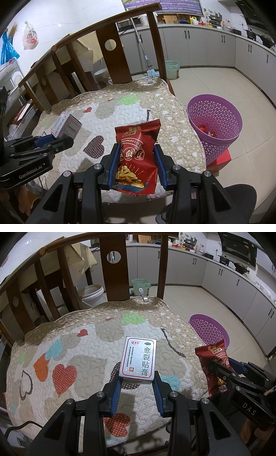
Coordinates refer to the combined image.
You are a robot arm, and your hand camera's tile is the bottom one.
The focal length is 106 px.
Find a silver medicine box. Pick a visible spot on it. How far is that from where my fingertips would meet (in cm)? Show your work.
Where the fingertips would meet: pixel (137, 374), depth ≈ 13.1 cm
Silver medicine box: pixel (139, 359), depth ≈ 10.4 cm
Forward = object depth - fingertip depth = 10.4 - 13.1 = -2.7 cm
Right of the fingertips ≈ 0.2 cm
Down from the fingertips ≈ -2.2 cm
Distance = √(forward² + right² + down²) = √((-2.7)² + 0.2² + (-2.2)²) = 3.5 cm
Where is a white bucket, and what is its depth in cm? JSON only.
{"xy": [91, 294], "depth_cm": 76.3}
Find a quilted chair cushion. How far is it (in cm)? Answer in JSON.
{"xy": [72, 352], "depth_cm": 27.7}
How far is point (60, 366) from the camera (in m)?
0.246
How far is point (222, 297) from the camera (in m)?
1.392
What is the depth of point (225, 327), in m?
1.021
